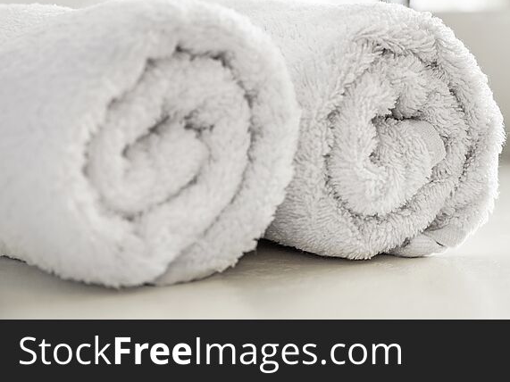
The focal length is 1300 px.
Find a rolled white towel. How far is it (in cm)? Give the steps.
Location: (380, 128)
Edge pixels: (332, 5), (429, 252)
Apparent size = √((429 - 332)² + (252 - 5)²) = 265 px
True size ≈ 13.8 cm
Distance from the camera = focal length · true size / apparent size = 1300 · 13.8 / 265 = 67.7 cm
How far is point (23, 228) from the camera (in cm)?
63.6
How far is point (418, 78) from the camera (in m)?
0.684
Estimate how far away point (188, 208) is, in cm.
63.8
